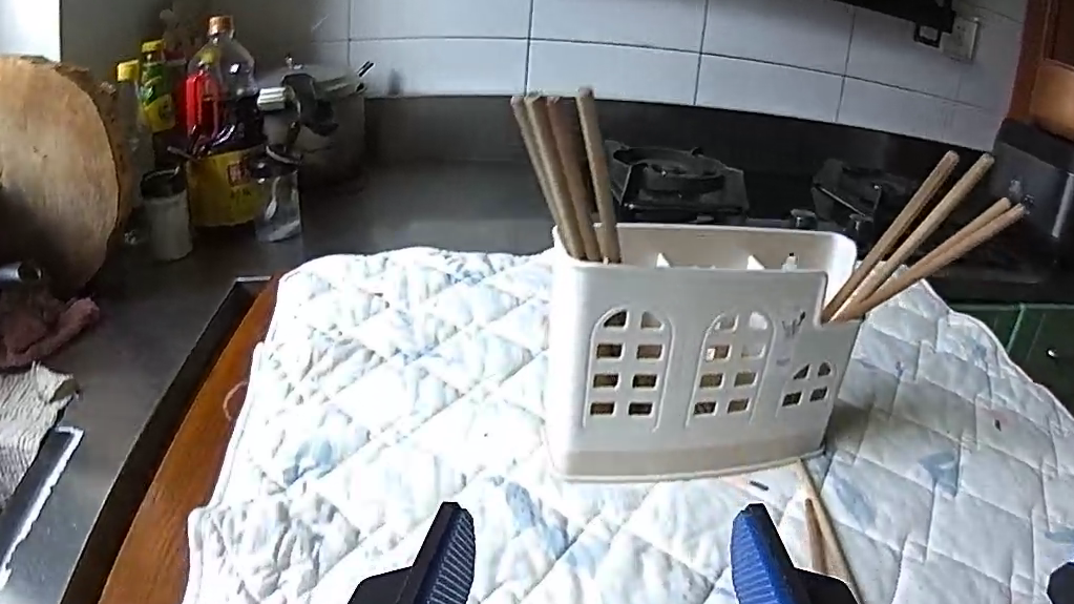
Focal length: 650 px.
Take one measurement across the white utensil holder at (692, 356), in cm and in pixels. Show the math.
True span ≈ 15.6 cm
Edges: (702, 226), (702, 475)
Apparent span = 475 - 226 = 249 px
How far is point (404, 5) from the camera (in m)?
0.990
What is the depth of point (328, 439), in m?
0.403
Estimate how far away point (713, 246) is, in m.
0.396
